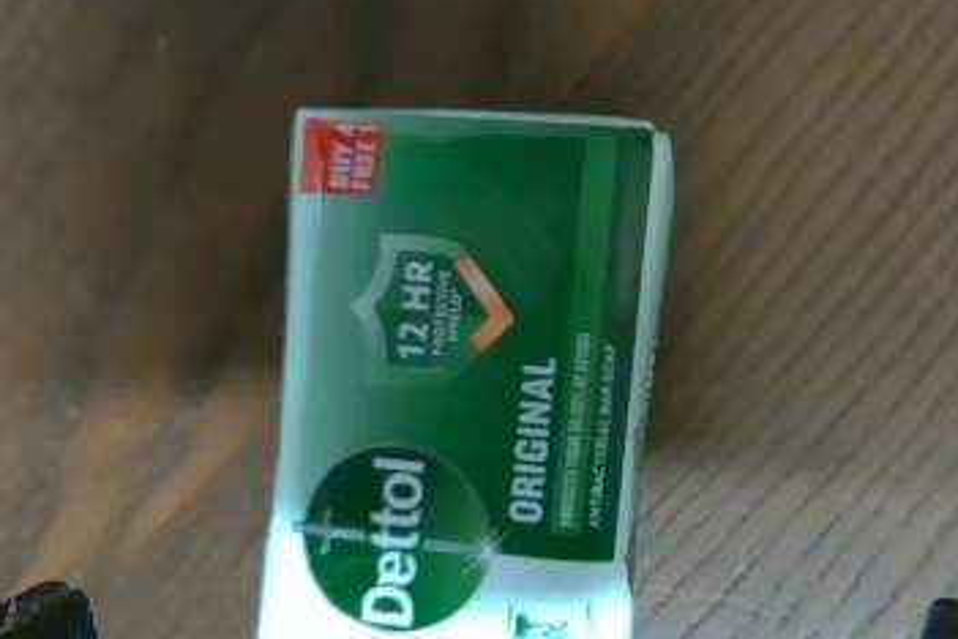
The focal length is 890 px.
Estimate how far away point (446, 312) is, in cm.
12.5
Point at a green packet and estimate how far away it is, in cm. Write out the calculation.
Pixel: (481, 219)
Endpoints: (286, 395), (643, 422)
Apparent size = √((643 − 286)² + (422 − 395)²) = 358 px
Physical size ≈ 5.2 cm
Depth = focal length × physical size ÷ apparent size = 890 × 5.2 ÷ 358 = 12.9 cm
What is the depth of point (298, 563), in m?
0.130
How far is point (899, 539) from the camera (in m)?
0.145
